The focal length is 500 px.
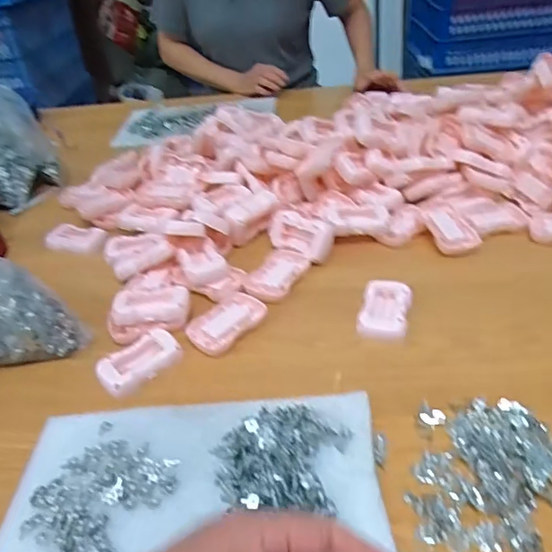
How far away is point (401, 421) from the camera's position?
0.454m

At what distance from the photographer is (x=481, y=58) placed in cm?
242.7

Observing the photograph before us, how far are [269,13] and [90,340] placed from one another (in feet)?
3.251

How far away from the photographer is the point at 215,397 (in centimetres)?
50.3

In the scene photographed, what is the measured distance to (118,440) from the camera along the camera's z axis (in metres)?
0.463

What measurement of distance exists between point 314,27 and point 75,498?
4.250 feet

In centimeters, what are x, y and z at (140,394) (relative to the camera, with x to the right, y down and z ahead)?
(-13.8, 12.1, 51.2)

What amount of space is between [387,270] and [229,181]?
292 millimetres

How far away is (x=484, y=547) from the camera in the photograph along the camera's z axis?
1.197 feet

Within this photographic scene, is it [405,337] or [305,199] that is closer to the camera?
[405,337]

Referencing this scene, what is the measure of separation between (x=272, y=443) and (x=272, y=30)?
1.133m

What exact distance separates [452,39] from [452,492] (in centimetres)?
244.6

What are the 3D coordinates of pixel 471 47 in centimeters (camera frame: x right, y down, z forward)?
(93.2, -109.0, 239.9)

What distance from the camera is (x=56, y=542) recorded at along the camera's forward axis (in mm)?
391

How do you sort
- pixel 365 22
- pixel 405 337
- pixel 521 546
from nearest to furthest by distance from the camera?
pixel 521 546
pixel 405 337
pixel 365 22

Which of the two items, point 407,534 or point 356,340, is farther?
point 356,340

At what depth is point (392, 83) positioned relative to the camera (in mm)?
1144

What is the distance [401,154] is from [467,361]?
38.1 centimetres

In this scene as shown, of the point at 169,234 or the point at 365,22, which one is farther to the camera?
the point at 365,22

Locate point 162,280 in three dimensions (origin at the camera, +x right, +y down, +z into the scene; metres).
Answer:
(-0.147, 0.006, 0.653)

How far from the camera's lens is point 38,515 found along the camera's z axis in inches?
16.14

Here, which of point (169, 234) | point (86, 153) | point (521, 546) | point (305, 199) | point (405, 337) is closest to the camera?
point (521, 546)

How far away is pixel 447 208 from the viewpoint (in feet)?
2.273
